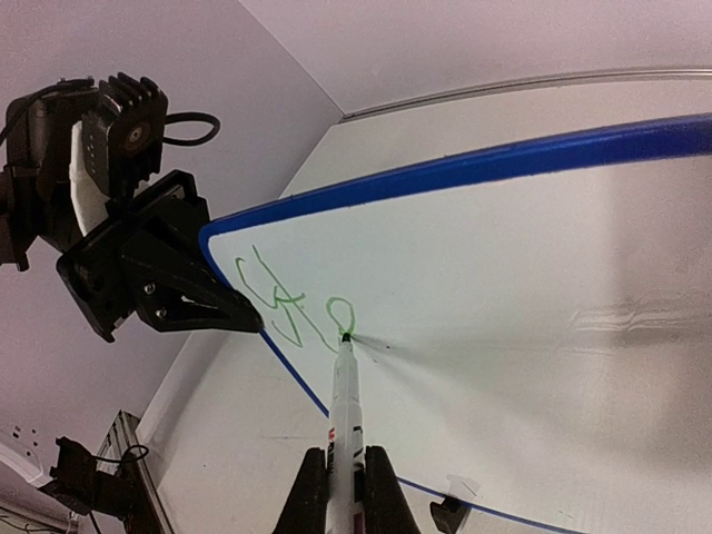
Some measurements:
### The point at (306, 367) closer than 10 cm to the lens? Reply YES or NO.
NO

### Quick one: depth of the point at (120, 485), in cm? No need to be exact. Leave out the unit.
42

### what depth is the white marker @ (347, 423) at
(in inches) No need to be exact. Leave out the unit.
4

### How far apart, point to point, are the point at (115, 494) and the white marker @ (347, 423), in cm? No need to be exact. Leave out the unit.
52

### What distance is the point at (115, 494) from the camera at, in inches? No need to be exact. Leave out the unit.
16

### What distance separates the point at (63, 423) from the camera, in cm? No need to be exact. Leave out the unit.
52

